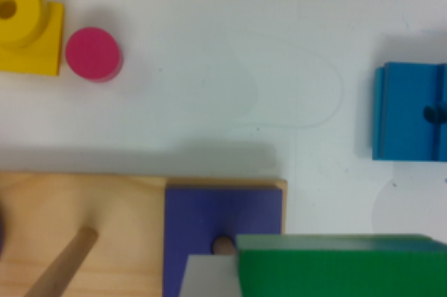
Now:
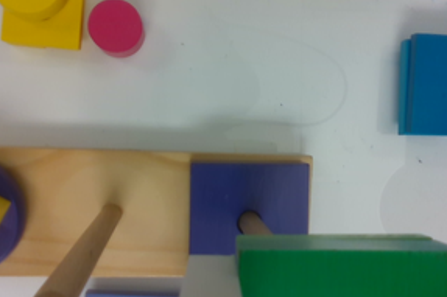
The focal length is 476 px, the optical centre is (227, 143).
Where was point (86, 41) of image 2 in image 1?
[64, 67]
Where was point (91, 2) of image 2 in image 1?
[69, 30]
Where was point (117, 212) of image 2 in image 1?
[92, 235]
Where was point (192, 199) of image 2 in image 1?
[166, 224]
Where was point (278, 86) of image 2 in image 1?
[254, 111]
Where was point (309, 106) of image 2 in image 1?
[285, 131]
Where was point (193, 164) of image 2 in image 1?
[168, 188]
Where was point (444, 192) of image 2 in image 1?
[419, 216]
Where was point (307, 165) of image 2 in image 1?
[281, 191]
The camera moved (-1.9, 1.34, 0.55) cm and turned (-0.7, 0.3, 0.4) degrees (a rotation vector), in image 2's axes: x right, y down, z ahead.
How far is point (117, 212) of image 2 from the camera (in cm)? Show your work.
Match in image 1: (92, 235)
Lens distortion: small
Without the rotation = (92, 235) rotated by (0.7, -0.3, -0.4) degrees = (90, 230)
Shift in x = 90 − 117 = -27 px
Pixels from centre = 90 − 227 = -137 px
Depth = (focal length × move right − pixels from centre × move ahead) / shift = (476 × (-1.9) − (-137) × 0.55) / (-27) = (-904.4 − (-75.35)) / (-27) = -829.05 / (-27) = 30.7 cm
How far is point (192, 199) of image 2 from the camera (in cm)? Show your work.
Match in image 1: (166, 224)
Lens distortion: small
Without the rotation = (166, 224) rotated by (0.7, -0.3, -0.4) degrees = (164, 219)
Shift in x = 164 − 192 = -28 px
Pixels from centre = 164 − 227 = -63 px
Depth = (focal length × move right − pixels from centre × move ahead) / shift = (476 × (-1.9) − (-63) × 0.55) / (-28) = (-904.4 − (-34.65)) / (-28) = -869.75 / (-28) = 31.1 cm
